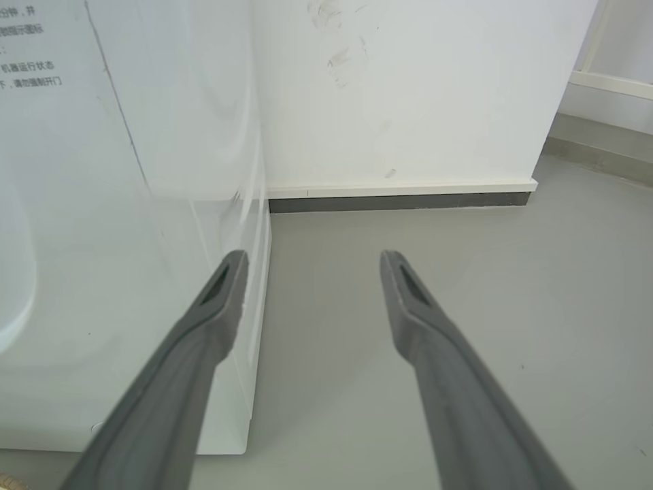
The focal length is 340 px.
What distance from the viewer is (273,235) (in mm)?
830

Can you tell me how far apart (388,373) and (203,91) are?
47.7 centimetres

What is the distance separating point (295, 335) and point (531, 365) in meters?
0.395

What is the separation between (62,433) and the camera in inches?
14.49

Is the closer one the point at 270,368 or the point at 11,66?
the point at 11,66

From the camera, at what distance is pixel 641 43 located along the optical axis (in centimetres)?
102.5

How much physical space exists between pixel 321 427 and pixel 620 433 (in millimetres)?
423

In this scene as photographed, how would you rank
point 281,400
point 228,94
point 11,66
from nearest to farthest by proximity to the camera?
point 11,66 < point 228,94 < point 281,400

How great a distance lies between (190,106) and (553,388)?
2.054 feet

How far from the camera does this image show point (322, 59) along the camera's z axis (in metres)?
0.673

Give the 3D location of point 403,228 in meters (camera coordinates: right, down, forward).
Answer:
(0.190, -0.043, 0.847)

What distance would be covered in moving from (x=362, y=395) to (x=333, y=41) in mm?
647

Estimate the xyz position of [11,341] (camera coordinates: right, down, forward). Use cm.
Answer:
(-25.5, 7.9, 25.2)

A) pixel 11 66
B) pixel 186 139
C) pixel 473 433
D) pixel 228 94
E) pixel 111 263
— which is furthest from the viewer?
pixel 228 94

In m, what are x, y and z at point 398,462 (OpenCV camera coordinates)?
(0.095, 0.287, 0.447)

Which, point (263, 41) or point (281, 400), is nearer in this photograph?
point (281, 400)

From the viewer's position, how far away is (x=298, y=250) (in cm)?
78.8

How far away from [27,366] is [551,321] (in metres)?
0.762

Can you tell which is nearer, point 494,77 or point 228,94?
point 228,94

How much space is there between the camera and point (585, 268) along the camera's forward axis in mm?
740

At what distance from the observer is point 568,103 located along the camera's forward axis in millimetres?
1238

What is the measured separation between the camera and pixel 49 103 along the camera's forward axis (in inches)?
5.61

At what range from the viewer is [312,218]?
0.883 meters
